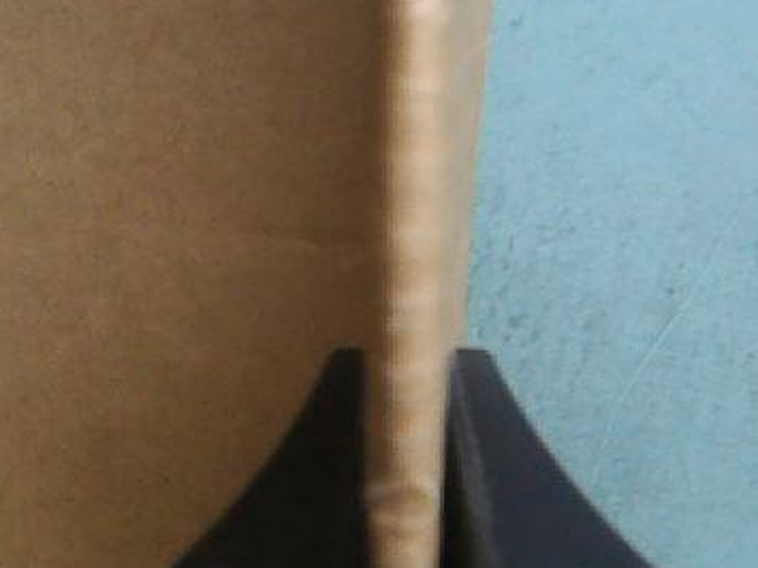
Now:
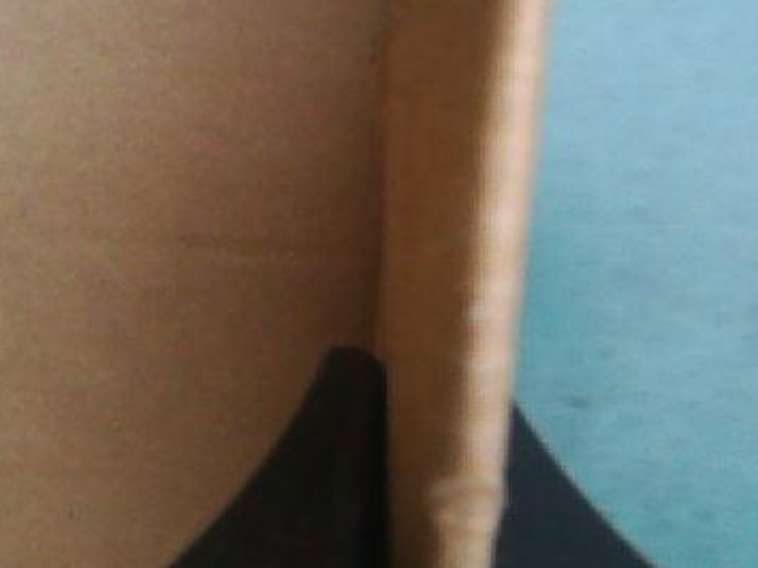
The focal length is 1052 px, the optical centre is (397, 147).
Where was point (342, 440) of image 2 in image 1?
on the gripper
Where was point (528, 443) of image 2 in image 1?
on the gripper
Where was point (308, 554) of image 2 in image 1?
on the gripper
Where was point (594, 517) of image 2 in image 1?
on the gripper
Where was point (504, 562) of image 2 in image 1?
on the gripper
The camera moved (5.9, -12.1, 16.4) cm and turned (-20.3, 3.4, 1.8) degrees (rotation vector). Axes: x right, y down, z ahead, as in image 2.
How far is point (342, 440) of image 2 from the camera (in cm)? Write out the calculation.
In image 1: it moves with the camera, so can't triangulate
Depth ≈ 9.5 cm
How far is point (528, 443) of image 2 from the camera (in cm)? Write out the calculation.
In image 1: it moves with the camera, so can't triangulate
Depth ≈ 9.7 cm
